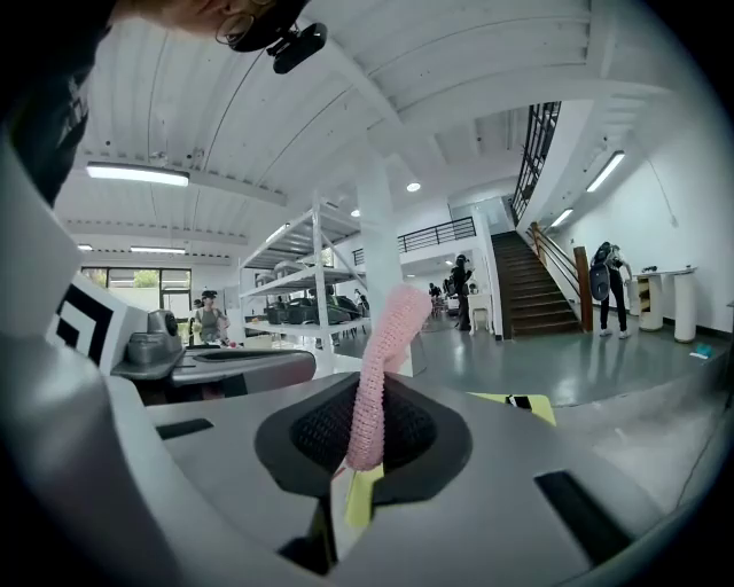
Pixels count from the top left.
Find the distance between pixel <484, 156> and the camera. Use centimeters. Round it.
Pixel <484, 156> sits about 480 centimeters away.

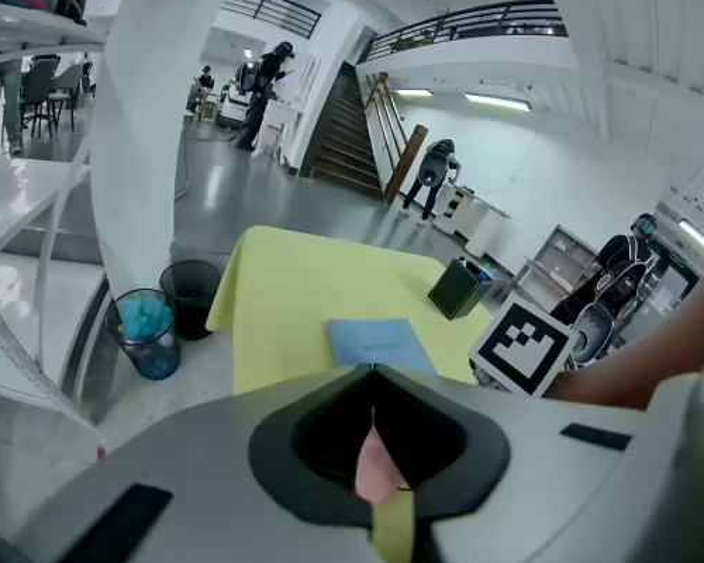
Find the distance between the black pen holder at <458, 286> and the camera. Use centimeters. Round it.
The black pen holder at <458, 286> sits about 44 centimeters away.

